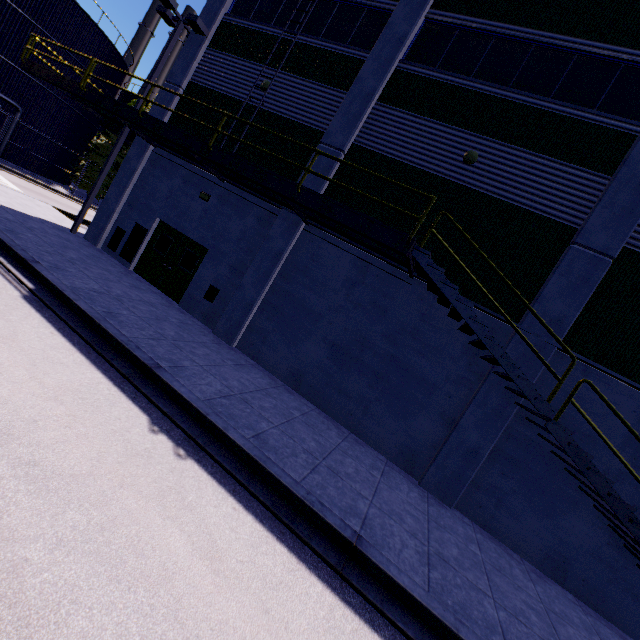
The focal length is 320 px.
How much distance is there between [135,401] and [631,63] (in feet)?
47.0

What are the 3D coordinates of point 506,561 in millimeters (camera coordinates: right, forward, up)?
(4223, 7246, -5469)

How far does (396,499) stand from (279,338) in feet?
18.8

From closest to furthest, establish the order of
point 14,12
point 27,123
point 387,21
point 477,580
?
point 477,580 < point 387,21 < point 14,12 < point 27,123

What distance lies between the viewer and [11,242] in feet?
28.5

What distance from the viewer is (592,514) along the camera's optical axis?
297 inches

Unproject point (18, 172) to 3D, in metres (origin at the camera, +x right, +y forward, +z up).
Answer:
(-19.49, 20.69, 9.54)

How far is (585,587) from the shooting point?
24.4 feet

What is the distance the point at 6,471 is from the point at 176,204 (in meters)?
11.3

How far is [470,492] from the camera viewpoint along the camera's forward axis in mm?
8383

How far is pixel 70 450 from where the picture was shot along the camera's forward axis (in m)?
4.07

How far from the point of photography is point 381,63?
10320 millimetres

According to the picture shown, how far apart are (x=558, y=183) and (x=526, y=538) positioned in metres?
9.15

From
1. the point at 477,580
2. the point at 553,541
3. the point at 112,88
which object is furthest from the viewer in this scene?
the point at 112,88

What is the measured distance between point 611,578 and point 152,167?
63.1 feet

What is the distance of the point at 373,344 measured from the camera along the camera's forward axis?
960 centimetres

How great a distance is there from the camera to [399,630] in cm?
424

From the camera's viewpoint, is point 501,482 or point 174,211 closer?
point 501,482

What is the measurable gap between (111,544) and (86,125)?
119ft

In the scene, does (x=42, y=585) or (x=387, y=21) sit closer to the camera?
(x=42, y=585)

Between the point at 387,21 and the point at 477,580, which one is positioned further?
the point at 387,21

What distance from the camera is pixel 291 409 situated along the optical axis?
28.3 feet

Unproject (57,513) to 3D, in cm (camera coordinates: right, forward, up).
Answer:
(-270, 330, -199)
